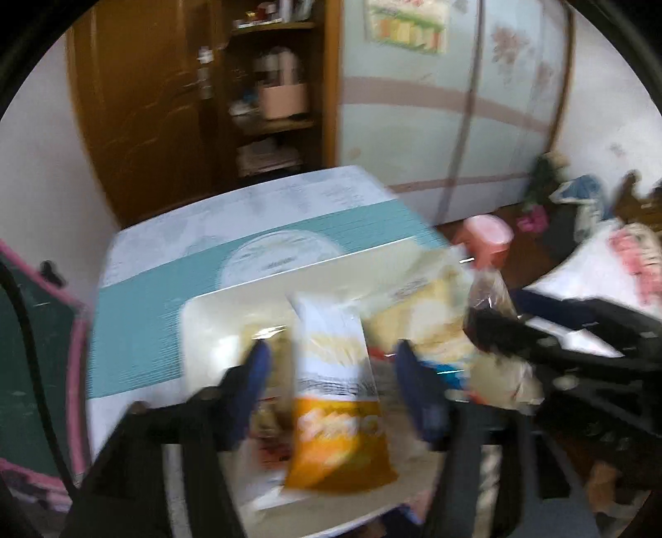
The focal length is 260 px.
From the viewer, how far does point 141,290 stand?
1.173 ft

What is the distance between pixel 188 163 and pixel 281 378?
1.519 m

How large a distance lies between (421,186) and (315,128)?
678mm

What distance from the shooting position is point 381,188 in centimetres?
56.5

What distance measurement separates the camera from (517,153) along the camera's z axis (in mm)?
1355

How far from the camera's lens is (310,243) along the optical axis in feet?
1.411

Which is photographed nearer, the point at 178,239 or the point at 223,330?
the point at 223,330

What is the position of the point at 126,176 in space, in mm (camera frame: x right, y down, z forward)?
(-1226, -633, 1077)

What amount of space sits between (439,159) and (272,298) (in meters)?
1.292

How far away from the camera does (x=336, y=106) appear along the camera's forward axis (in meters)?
0.776

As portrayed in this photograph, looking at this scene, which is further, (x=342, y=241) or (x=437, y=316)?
(x=342, y=241)

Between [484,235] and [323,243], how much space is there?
3.262 ft

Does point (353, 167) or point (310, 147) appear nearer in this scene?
point (353, 167)

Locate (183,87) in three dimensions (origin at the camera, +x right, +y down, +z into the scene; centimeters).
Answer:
(-77.6, -103.6, 89.4)

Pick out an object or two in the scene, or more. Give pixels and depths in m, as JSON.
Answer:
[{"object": "white tray", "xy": [206, 318], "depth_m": 0.256}]

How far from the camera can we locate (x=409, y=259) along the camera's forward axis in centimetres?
32.4

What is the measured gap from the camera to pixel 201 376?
0.731ft

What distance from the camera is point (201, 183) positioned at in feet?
4.520
